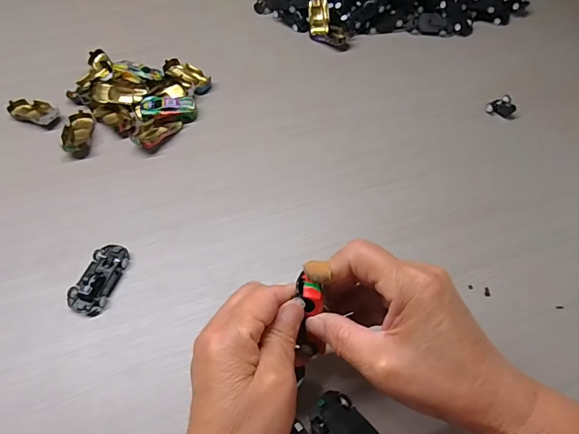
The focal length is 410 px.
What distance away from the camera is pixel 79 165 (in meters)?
0.453

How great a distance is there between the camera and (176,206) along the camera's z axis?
413 millimetres

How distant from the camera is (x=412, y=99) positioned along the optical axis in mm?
518

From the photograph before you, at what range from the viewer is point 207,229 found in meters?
0.399

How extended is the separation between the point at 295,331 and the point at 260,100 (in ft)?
1.133

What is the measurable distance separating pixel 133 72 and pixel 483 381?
0.482m

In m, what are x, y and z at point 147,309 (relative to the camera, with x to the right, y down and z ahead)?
(-0.120, 0.078, 0.351)

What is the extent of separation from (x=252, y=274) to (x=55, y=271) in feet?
0.590

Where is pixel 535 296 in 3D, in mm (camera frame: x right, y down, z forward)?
(214, 69, 360)

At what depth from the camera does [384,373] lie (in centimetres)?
22.3

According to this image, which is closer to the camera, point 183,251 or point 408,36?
point 183,251

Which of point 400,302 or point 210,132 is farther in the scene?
point 210,132

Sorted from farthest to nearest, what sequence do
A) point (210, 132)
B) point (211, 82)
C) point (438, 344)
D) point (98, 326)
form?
point (211, 82) → point (210, 132) → point (98, 326) → point (438, 344)

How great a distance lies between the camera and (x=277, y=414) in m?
0.219

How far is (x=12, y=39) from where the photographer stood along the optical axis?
62.5cm

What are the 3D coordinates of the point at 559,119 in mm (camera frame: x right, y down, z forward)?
(316, -114, 484)

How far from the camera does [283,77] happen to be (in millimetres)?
545

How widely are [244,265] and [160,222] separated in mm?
97

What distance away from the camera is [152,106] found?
18.97 inches

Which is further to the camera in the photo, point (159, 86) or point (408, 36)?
point (408, 36)

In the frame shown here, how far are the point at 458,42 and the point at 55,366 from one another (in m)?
0.618

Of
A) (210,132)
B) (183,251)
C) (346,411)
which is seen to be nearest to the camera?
(346,411)

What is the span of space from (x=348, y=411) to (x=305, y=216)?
182 millimetres
